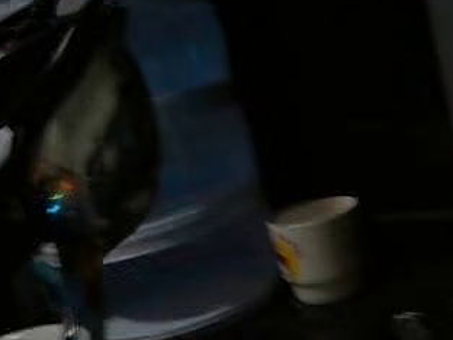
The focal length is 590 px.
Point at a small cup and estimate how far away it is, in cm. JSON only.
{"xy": [320, 249], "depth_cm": 51.9}
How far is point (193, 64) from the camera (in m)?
0.538
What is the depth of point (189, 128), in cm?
52.5
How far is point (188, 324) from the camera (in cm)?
54.4
